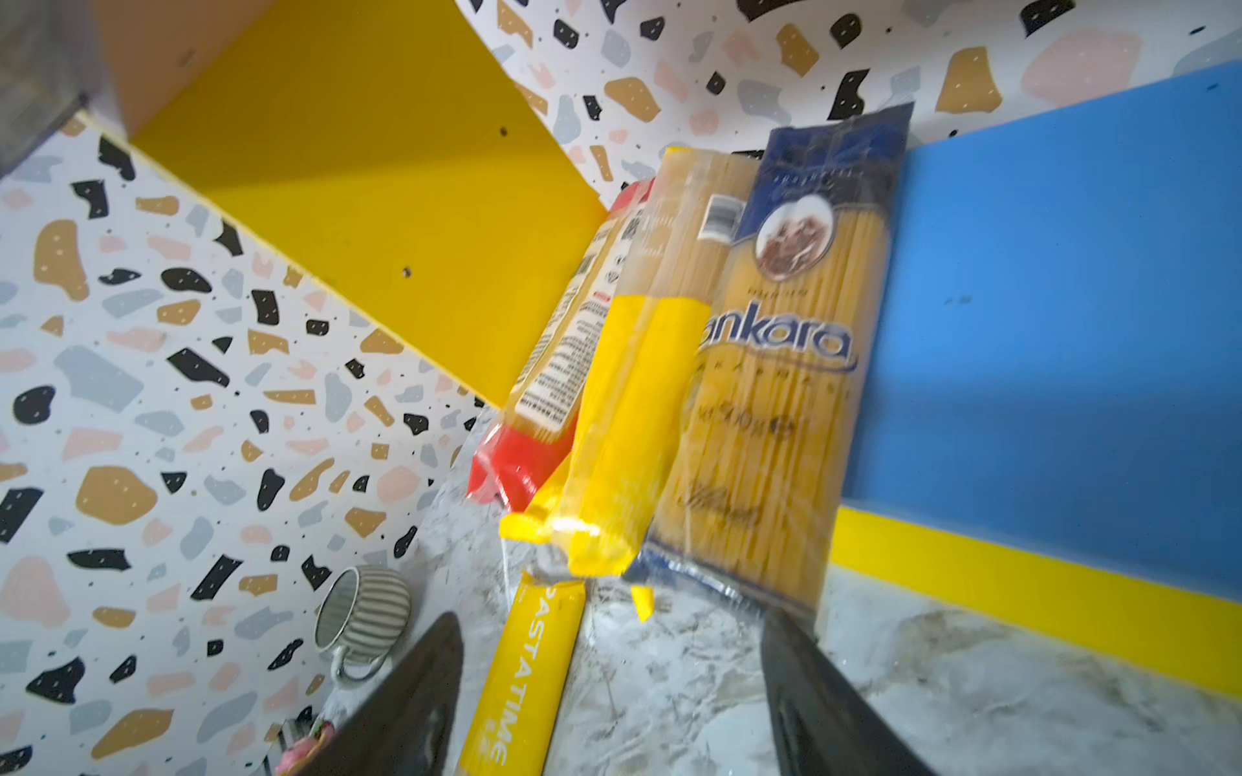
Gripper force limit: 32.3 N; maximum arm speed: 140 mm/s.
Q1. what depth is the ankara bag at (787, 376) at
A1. 7.4 inches

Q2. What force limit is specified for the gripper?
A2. The gripper force limit is 32.3 N.

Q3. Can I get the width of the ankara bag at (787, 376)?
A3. 2.9 inches

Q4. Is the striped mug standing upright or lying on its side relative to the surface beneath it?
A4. It is standing upright.

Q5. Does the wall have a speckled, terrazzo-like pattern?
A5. Yes, it does.

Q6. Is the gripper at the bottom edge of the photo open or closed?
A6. The gripper is open.

